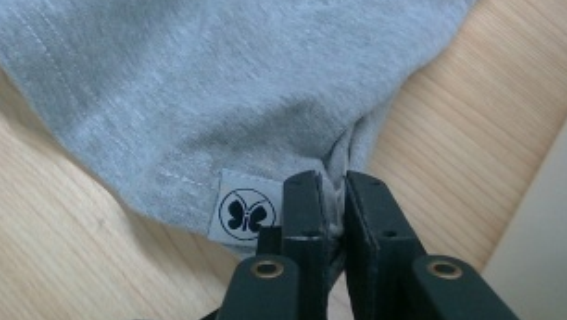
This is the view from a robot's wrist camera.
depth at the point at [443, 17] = 19.4 centimetres
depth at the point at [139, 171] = 12.0 centimetres
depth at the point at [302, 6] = 17.8 centimetres
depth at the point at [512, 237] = 15.8 centimetres
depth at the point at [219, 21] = 16.6 centimetres
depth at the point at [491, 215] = 16.3 centimetres
